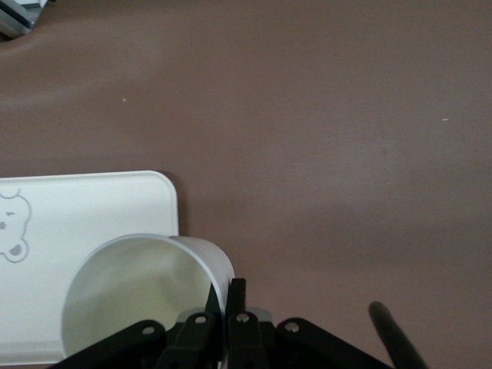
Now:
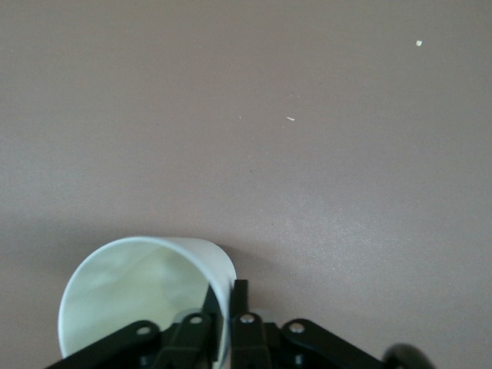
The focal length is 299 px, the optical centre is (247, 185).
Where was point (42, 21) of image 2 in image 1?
[253, 101]
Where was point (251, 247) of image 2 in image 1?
[447, 206]
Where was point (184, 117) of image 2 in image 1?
[378, 139]
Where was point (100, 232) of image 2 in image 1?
[354, 226]
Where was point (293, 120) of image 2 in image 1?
[447, 120]
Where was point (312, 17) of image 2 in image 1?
[437, 41]
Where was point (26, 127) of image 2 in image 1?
[278, 177]
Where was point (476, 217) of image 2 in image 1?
out of view
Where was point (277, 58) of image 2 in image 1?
[423, 80]
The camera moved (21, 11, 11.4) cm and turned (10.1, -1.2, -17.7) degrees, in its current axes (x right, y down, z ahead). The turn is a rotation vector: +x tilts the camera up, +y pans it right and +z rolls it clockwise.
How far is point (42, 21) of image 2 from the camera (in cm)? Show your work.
In image 1: (253, 101)
Lens distortion: small
With the camera's turn undone = (253, 101) rotated by (-10.1, 1.2, 17.7) degrees = (275, 161)
Parallax in x = 275 - 42 = 233 px
Pixels from centre = 275 - 247 = 28 px
Depth = (focal length * move right - pixels from centre * move ahead) / parallax = (299 * 21 - 28 * 11.4) / 233 = (6279 - 319.2) / 233 = 5959.8 / 233 = 25.6 cm
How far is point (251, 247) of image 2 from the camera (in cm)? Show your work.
In image 1: (447, 206)
Lens distortion: small
With the camera's turn undone = (447, 206) rotated by (-10.1, 1.2, 17.7) degrees = (441, 326)
Parallax in x = 441 - 251 = 190 px
Pixels from centre = 441 - 247 = 194 px
Depth = (focal length * move right - pixels from centre * move ahead) / parallax = (299 * 21 - 194 * 11.4) / 190 = (6279 - 2211.6) / 190 = 4067.4 / 190 = 21.4 cm
